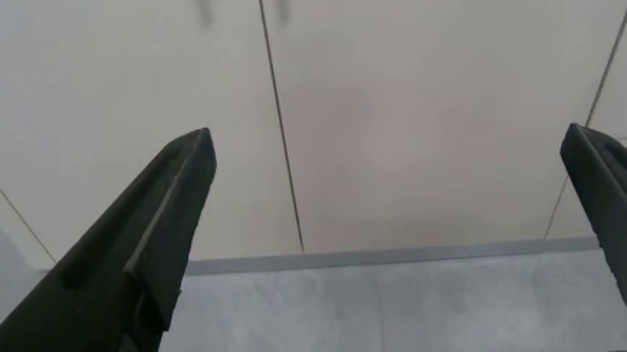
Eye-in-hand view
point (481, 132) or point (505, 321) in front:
point (481, 132)
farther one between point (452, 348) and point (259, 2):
point (452, 348)
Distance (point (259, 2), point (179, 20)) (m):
0.091
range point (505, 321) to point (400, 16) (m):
0.577
